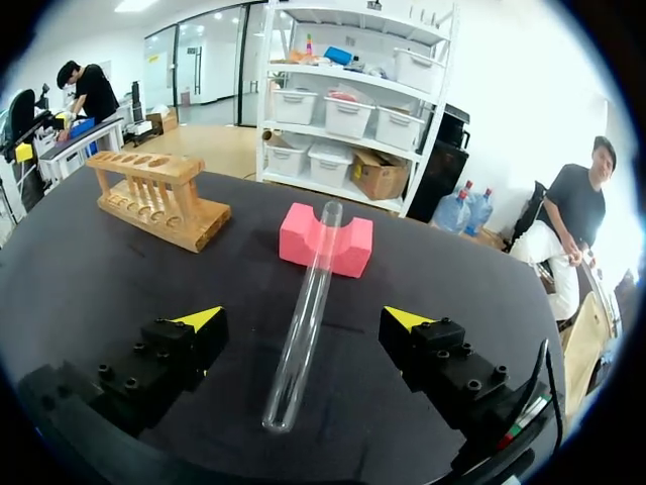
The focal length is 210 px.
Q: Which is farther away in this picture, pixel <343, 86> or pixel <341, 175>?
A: pixel <341, 175>
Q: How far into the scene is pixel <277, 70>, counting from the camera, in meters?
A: roughly 1.045 metres
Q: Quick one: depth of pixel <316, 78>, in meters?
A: roughly 1.408 metres
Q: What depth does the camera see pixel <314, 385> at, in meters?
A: roughly 0.119 metres
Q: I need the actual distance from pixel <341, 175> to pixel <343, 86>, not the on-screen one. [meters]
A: roughly 0.616 metres
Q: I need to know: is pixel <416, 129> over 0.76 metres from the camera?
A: yes
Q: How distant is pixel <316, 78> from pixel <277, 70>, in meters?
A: roughly 0.508 metres
